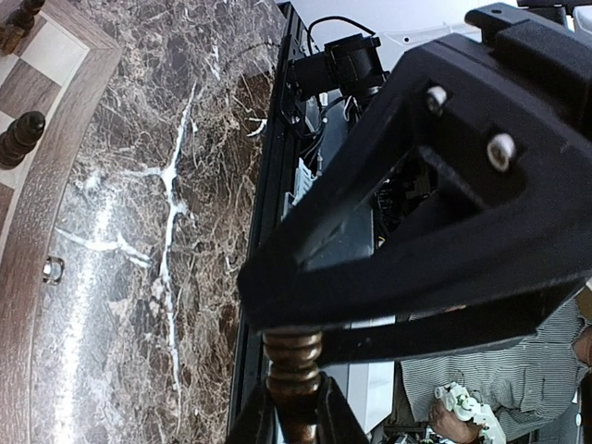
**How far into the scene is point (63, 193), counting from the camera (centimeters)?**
about 13.0 centimeters

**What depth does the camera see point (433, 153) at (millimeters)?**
about 74 millimeters

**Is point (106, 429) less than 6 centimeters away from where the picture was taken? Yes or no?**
no

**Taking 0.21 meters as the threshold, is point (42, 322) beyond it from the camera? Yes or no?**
no

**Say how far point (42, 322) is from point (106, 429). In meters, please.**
about 0.077 meters

